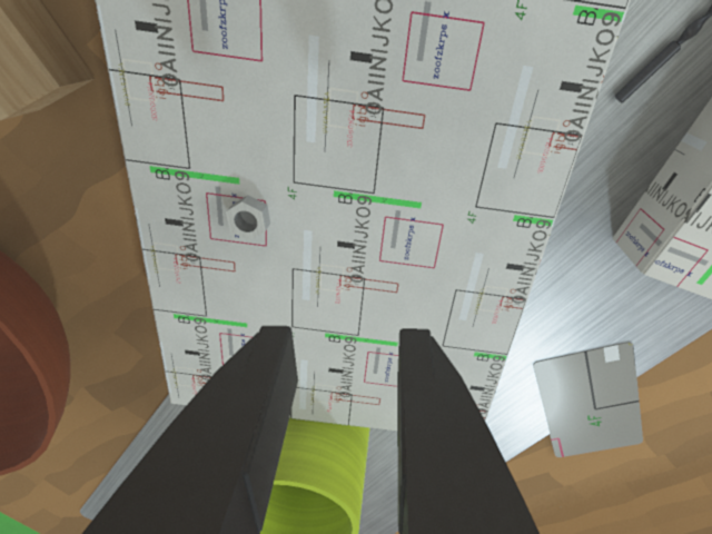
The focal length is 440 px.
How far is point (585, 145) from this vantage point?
0.589ft

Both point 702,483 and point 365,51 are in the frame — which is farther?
point 702,483

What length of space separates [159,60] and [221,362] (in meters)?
0.123

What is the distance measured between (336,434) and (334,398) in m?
0.024

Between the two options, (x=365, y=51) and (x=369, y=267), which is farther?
(x=369, y=267)

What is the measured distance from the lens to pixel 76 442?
32.4 cm

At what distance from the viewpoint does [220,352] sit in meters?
0.201

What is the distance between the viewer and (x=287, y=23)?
0.131m

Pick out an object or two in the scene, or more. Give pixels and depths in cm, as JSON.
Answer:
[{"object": "nut", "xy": [244, 226], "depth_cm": 16.3}, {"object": "card", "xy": [591, 399], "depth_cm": 25.0}, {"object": "block", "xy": [6, 51], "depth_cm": 16.9}, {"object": "box", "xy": [352, 175], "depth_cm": 15.2}, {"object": "mug", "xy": [323, 471], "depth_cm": 20.1}]

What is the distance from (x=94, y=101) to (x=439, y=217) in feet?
0.514

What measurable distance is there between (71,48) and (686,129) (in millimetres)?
251

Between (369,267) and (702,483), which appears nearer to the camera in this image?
(369,267)

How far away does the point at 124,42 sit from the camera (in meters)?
0.140

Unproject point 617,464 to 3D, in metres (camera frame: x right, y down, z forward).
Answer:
(0.174, 0.131, 0.279)

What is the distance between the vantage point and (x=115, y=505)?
72 millimetres

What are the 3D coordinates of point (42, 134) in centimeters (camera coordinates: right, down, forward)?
(-13.8, -5.9, 20.9)

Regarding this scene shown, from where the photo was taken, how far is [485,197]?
0.492 ft

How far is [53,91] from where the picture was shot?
17.8 cm
